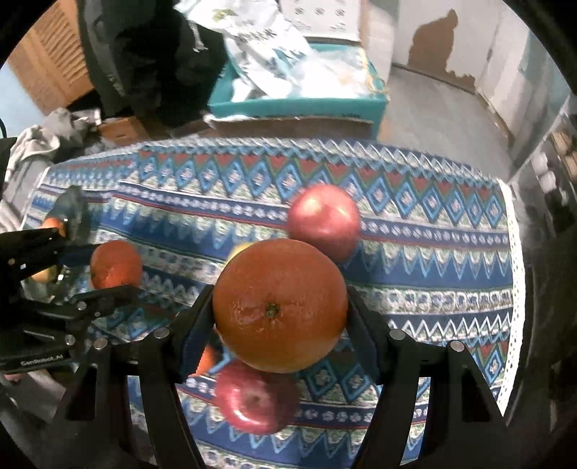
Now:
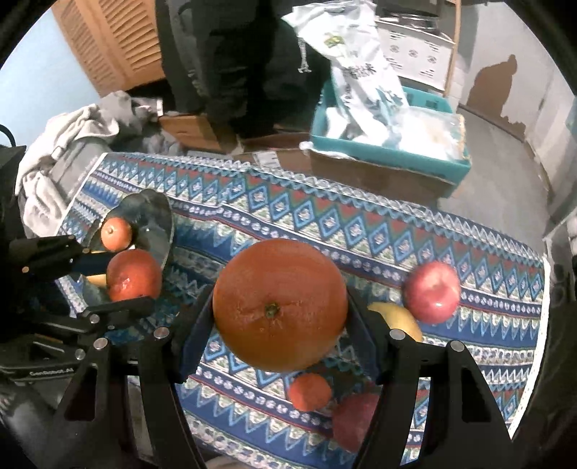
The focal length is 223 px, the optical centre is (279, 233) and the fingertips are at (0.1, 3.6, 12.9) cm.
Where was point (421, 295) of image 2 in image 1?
[303, 223]
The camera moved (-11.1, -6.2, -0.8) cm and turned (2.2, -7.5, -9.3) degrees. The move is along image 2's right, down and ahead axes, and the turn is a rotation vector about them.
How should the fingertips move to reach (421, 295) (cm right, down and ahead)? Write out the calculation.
Match in image 1: (303, 223)
Lens distortion: too large to triangulate
Depth by eye ≈ 19.7 cm
Right of the camera ≈ 15.2 cm
Down from the camera ≈ 6.6 cm
From the fingertips = (right, down, depth) − fingertips = (15.2, 6.6, 19.7) − (0.1, 3.6, 12.9) = (15.1, 3.0, 6.8) cm
Between the fingers? no
